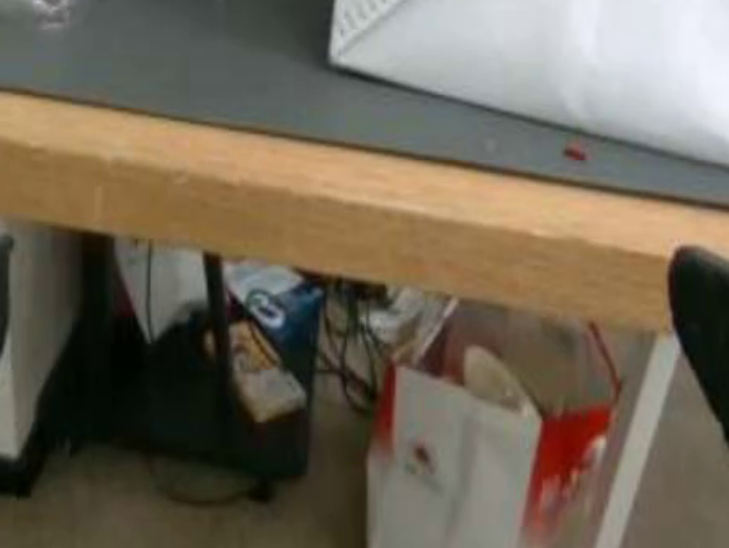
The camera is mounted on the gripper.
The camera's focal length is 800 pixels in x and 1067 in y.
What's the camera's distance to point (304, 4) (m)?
0.39 m.
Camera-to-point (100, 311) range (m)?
1.26 m.
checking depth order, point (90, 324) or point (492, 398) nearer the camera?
Point (492, 398).
